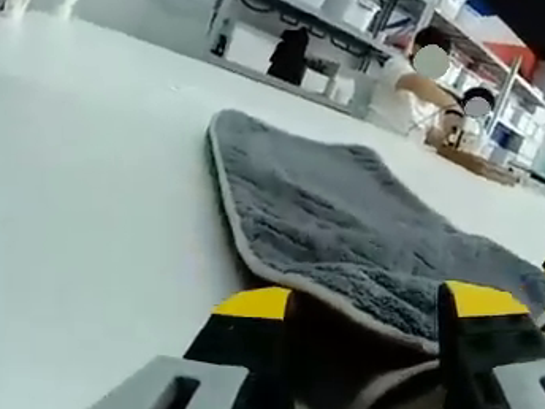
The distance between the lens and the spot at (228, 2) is 185 centimeters.
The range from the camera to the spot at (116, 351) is 11 centimeters.
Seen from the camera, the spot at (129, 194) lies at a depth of 20 centimeters.
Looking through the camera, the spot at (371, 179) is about 36 centimeters away.
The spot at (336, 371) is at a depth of 12 centimeters.
